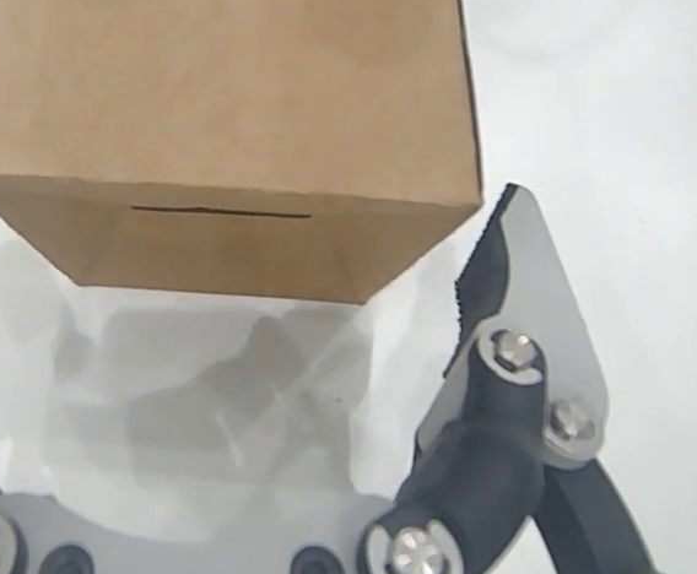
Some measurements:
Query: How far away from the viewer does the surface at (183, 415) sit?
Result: Approximately 154 mm.
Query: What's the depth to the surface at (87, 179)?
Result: That's 80 mm.
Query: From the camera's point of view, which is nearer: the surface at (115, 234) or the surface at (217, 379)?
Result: The surface at (115, 234) is closest.
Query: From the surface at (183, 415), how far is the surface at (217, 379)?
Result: It's about 12 mm.
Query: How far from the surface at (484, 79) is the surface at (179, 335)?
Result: Around 125 mm.
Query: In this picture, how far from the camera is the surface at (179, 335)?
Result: About 158 mm from the camera.
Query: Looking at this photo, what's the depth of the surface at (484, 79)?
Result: 194 mm from the camera.
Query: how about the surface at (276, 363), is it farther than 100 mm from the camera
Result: Yes
